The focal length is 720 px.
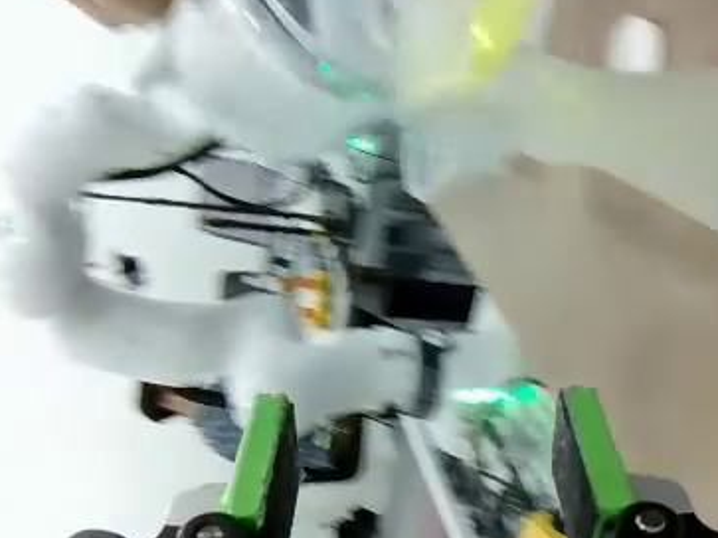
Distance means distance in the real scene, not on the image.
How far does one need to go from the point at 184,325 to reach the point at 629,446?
0.592 m

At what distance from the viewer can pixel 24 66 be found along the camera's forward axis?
4.234 meters

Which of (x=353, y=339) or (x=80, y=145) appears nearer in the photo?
(x=80, y=145)

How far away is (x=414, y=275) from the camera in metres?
2.179

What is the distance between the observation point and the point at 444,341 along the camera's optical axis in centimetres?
97.6

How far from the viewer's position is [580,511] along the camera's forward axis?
11.5cm

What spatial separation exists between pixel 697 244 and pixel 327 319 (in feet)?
5.787

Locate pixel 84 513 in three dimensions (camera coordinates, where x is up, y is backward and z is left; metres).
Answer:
(-1.172, -3.140, 1.322)

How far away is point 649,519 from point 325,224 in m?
2.366

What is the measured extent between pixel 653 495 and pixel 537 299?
0.570 metres

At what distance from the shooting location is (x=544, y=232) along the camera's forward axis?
65.4 cm

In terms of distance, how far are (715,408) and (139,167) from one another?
687 mm

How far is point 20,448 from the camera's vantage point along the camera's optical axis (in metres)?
3.379

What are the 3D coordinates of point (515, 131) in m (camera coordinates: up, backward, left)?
(0.062, -0.314, -0.070)

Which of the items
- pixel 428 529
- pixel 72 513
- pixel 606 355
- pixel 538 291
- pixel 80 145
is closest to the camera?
pixel 606 355

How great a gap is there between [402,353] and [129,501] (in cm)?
280.8

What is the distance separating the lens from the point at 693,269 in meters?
0.440

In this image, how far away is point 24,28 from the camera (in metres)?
4.107

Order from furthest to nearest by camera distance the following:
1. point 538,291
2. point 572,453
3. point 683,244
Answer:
1. point 538,291
2. point 683,244
3. point 572,453

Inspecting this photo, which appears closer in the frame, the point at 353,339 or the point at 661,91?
the point at 661,91

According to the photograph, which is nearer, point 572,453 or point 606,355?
point 572,453

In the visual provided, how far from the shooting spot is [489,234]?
0.784 m

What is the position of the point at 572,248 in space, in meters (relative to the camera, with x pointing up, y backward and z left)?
(0.017, -0.604, -0.185)
